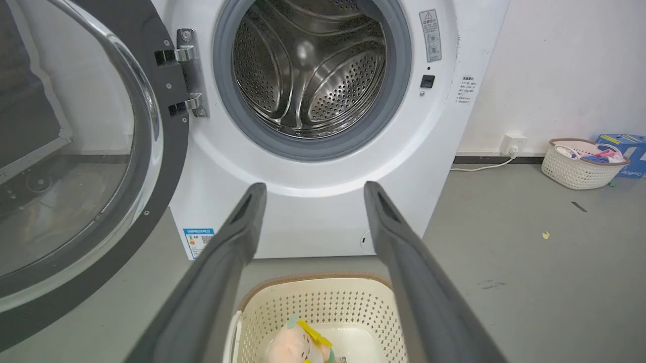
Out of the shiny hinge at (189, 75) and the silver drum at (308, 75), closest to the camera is the shiny hinge.
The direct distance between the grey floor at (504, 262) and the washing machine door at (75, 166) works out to 38.0 inches.
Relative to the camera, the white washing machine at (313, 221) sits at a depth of 22.6 inches.
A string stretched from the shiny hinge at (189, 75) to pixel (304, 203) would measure 12.7 inches.
